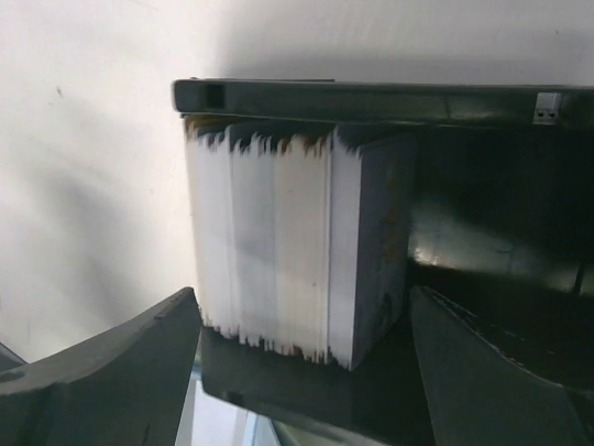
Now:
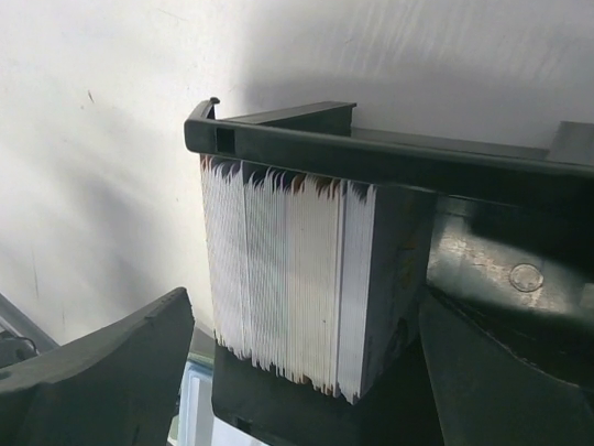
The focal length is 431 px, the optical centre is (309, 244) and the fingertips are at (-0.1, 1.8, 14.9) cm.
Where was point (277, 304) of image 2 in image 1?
[265, 272]
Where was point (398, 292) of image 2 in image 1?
[383, 266]
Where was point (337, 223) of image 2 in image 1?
[324, 180]
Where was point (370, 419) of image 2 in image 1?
[363, 383]
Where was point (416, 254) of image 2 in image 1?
[397, 232]
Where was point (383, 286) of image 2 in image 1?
[370, 253]
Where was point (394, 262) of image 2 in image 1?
[378, 233]
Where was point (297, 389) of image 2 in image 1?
[287, 361]
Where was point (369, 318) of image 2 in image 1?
[358, 281]
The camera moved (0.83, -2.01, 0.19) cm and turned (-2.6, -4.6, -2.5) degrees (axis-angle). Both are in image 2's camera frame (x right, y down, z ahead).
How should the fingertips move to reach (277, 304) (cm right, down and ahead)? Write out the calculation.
In image 1: (265, 272)
Lens distortion: small
Corrected for the turn = (265, 272) rotated by (2.6, 4.6, 2.5) degrees = (299, 251)
Shift in y = 251 - 304 = -53 px
Pixels from centre = 251 - 244 = 7 px
Depth = (focal length * move down - pixels from centre * move ahead) / shift = (431 * (-2.01) - 7 * 0.19) / (-53) = (-866.31 - 1.33) / (-53) = -867.64 / (-53) = 16.4 cm
Right of the camera = (x - centre x) * depth / focal length = (277 - 309) * 16.4 / 431 = -1.2 cm
Down from the camera = (y - centre y) * depth / focal length = (304 - 244) * 16.4 / 431 = 2.3 cm
From the fingertips = (right, down, depth) - fingertips = (-1.2, 2.3, 16.4) - (-0.1, 1.8, 14.9) = (-1.1, 0.5, 1.5) cm
Is that point where the fingertips would close? maybe
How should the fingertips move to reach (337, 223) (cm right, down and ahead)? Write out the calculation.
In image 1: (324, 180)
Lens distortion: small
Corrected for the turn = (324, 180) rotated by (2.6, 4.6, 2.5) degrees = (362, 161)
Shift in y = 161 - 223 = -62 px
Pixels from centre = 161 - 244 = -83 px
Depth = (focal length * move down - pixels from centre * move ahead) / shift = (431 * (-2.01) - (-83) * 0.19) / (-62) = (-866.31 - (-15.77)) / (-62) = -850.54 / (-62) = 13.7 cm
Right of the camera = (x - centre x) * depth / focal length = (337 - 309) * 13.7 / 431 = 0.9 cm
Down from the camera = (y - centre y) * depth / focal length = (223 - 244) * 13.7 / 431 = -0.7 cm
From the fingertips = (right, down, depth) - fingertips = (0.9, -0.7, 13.7) - (-0.1, 1.8, 14.9) = (1.0, -2.5, -1.2) cm
Is that point where the fingertips would close? no
